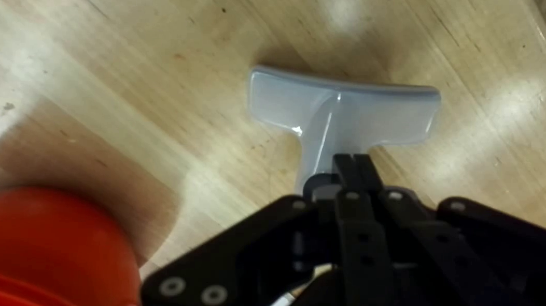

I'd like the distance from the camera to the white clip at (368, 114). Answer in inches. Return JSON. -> {"result_in": 6.9}
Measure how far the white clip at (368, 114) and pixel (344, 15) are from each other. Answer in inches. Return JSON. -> {"result_in": 1.9}
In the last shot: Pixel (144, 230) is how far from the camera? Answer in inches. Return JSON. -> {"result_in": 9.4}
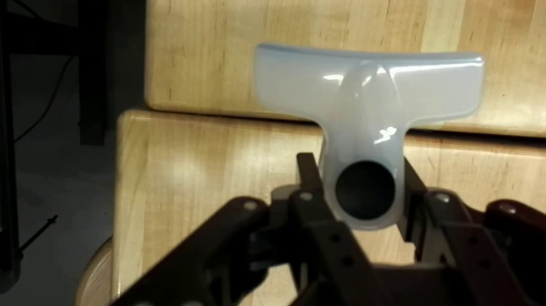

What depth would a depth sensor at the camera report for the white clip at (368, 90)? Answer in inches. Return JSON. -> {"result_in": 5.7}
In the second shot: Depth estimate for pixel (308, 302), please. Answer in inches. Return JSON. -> {"result_in": 3.4}
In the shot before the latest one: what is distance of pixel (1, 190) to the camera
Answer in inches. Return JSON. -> {"result_in": 8.4}
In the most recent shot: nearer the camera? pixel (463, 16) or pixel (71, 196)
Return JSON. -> {"result": "pixel (463, 16)"}
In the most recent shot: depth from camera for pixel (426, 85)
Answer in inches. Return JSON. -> {"result_in": 5.8}
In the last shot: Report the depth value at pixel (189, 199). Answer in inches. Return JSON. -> {"result_in": 10.3}
